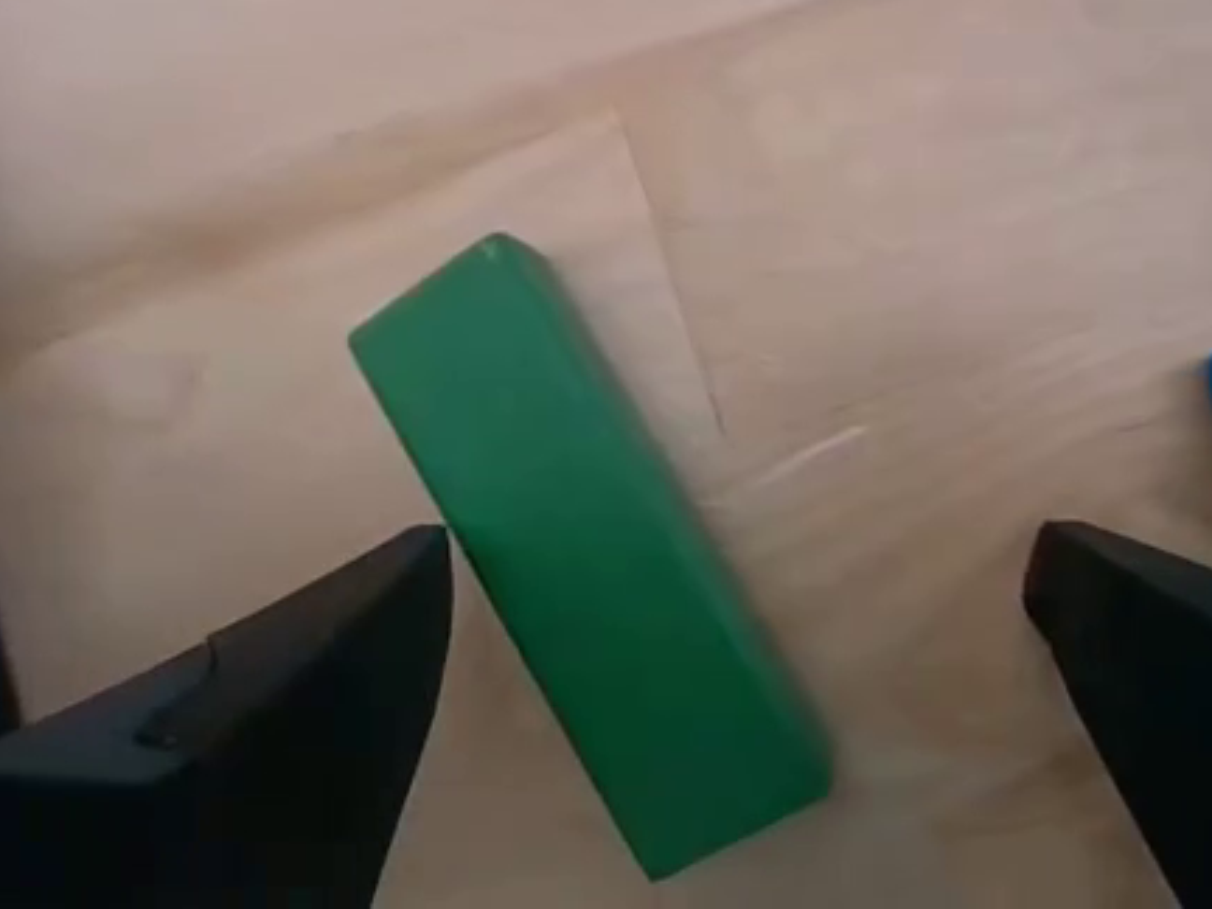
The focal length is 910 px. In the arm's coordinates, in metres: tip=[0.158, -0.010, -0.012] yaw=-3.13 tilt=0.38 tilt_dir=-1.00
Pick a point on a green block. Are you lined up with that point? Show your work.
Green block: at (596, 556)
Going straight down, the gripper lands at: (739, 572)
Error right in the image ≈ -0.017 m
Error up in the image ≈ 0.002 m
Image right, in the arm's axes = (cos(yaw), sin(yaw)) = (cos(-3.13), sin(-3.13)) = (-1.000, -0.012)
Image up, in the arm's axes = (-sin(yaw), cos(yaw)) = (0.012, -1.000)
Move = error right × image right + error up × image up = -0.017 × (-1.000, -0.012) + 0.002 × (0.012, -1.000) = (0.017, -0.002) m
Goal = tip + move = (0.158, -0.010) + (0.017, -0.002) = (0.175, -0.012) m
Distance to move = √(0.017² + (-0.002)²) = 0.017 m
Lined up (within 0.02 m)? 0.017 < 0.02, so yes
